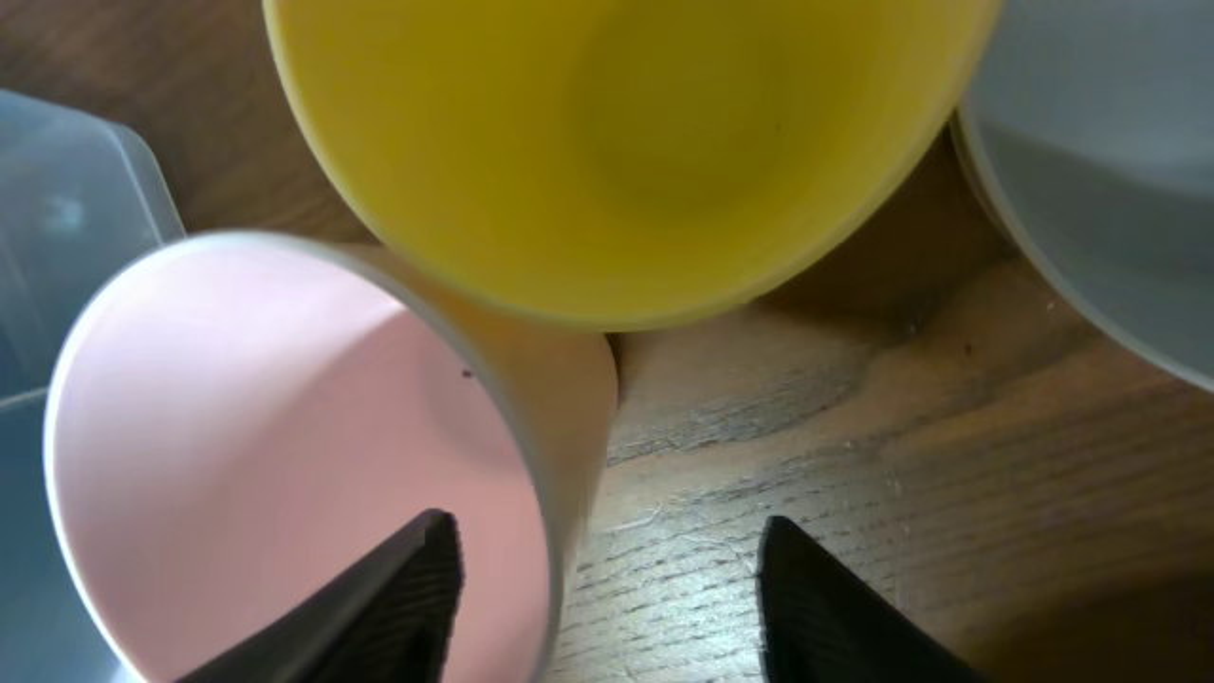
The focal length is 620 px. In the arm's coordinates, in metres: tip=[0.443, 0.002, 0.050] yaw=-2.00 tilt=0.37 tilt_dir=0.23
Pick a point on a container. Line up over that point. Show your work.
Container: at (296, 401)
Spot straight below the gripper: (659, 447)
Error right in the image ~ -0.069 m
Error up in the image ~ 0.018 m
Image right, in the arm's axes = (cos(yaw), sin(yaw)) = (cos(-2.00), sin(-2.00)) = (-0.416, -0.909)
Image up, in the arm's axes = (-sin(yaw), cos(yaw)) = (0.909, -0.416)
Move = error right * image right + error up * image up = -0.069 * (-0.416, -0.909) + 0.018 * (0.909, -0.416) = (0.045, 0.055) m
Goal = tip + move = (0.443, 0.002) + (0.045, 0.055) = (0.488, 0.057) m
Length of the move = sqrt(0.045**2 + 0.055**2) = 0.071 m
Lined up already (within 0.02 m)? 0.071 >= 0.02, so no
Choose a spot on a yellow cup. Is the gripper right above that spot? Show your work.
Yellow cup: at (609, 158)
Spot straight below the gripper: (659, 447)
Error right in the image ~ -0.012 m
Error up in the image ~ 0.069 m
Image right, in the arm's axes = (cos(yaw), sin(yaw)) = (cos(-2.00), sin(-2.00)) = (-0.416, -0.909)
Image up, in the arm's axes = (-sin(yaw), cos(yaw)) = (0.909, -0.416)
Move = error right * image right + error up * image up = -0.012 * (-0.416, -0.909) + 0.069 * (0.909, -0.416) = (0.068, -0.018) m
Goal = tip + move = (0.443, 0.002) + (0.068, -0.018) = (0.511, -0.016) m
Length of the move = sqrt(0.068**2 + (-0.018)**2) = 0.070 m
Lined up (within 0.02 m)? 0.070 >= 0.02, so no
